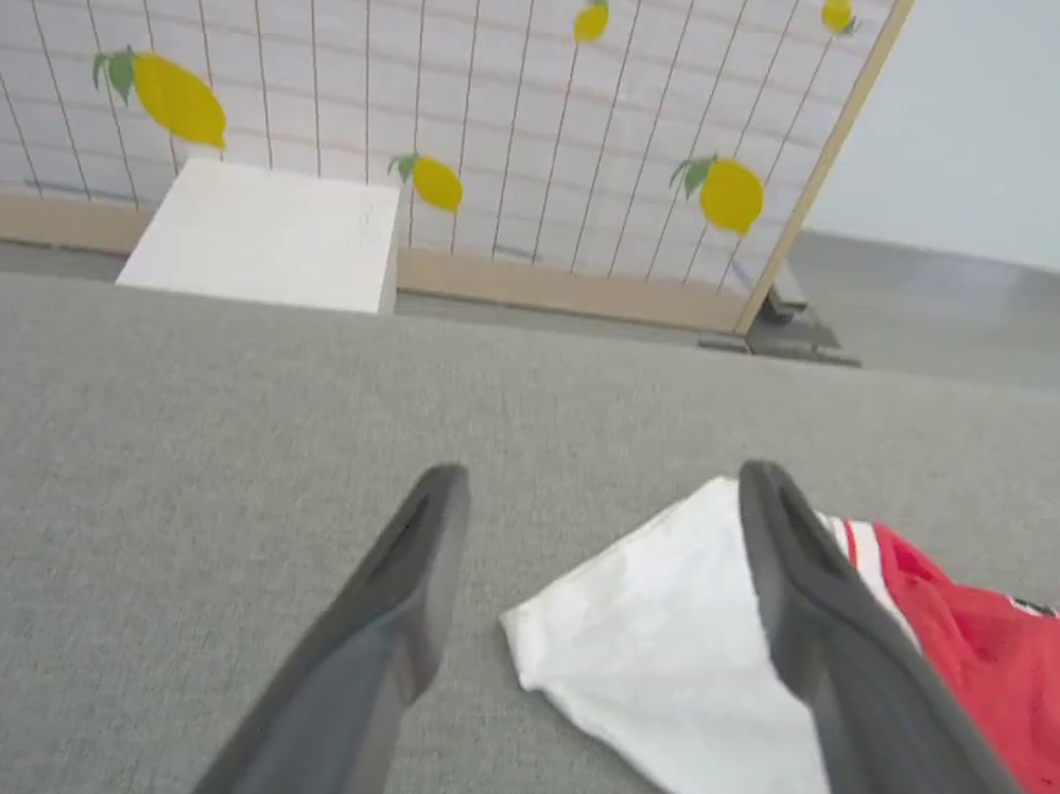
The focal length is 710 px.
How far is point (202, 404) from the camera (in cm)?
27.0
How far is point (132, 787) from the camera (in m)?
0.178
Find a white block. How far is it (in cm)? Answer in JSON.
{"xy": [259, 234], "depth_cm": 69.4}
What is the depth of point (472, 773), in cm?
19.7
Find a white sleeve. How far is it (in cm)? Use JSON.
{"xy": [637, 638], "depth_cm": 23.3}
